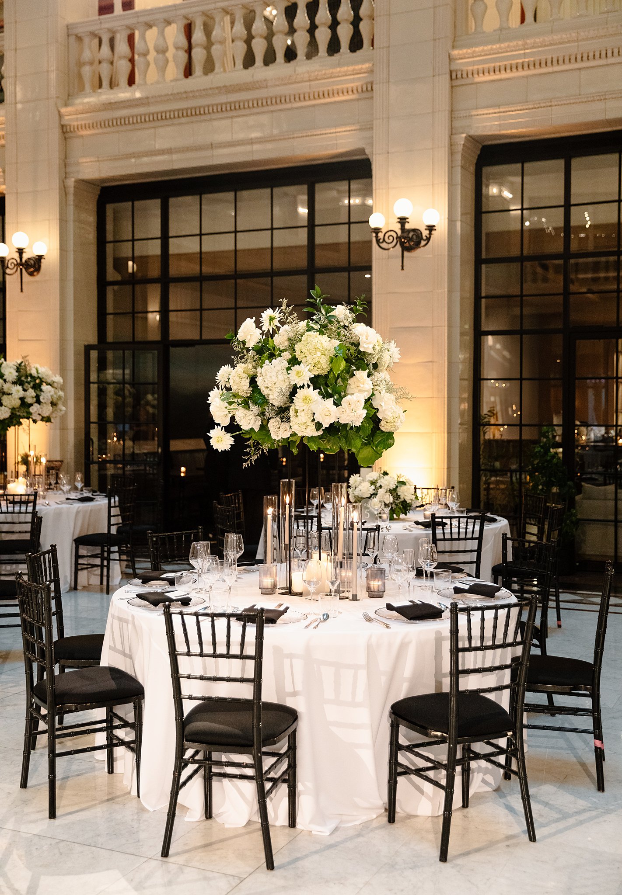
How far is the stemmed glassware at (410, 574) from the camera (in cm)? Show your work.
Endpoints: (405, 549), (409, 599)
True size ~ 24.6 cm
Apparent size = sqrt((409 - 405)**2 + (599 - 549)**2) = 50 px
Focal length ~ 880 px
Distance = focal length * true size / apparent size = 880 * 24.6 / 50 = 433.0 cm
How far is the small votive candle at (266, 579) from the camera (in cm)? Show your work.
Endpoints: (267, 563), (267, 594)
True size ~ 15.9 cm
Apparent size = 594 - 563 = 31 px
Distance = focal length * true size / apparent size = 880 * 15.9 / 31 = 451.4 cm
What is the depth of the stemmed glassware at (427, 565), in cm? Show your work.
Endpoints: (424, 539), (424, 587)
True size ~ 24.3 cm
Apparent size = 587 - 539 = 48 px
Distance = focal length * true size / apparent size = 880 * 24.3 / 48 = 445.5 cm
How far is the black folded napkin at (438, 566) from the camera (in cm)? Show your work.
Endpoints: (416, 573), (464, 569)
True size ~ 26.9 cm
Apparent size = sqrt((464 - 416)**2 + (573 - 569)**2) = 48 px
Distance = focal length * true size / apparent size = 880 * 26.9 / 48 = 493.2 cm
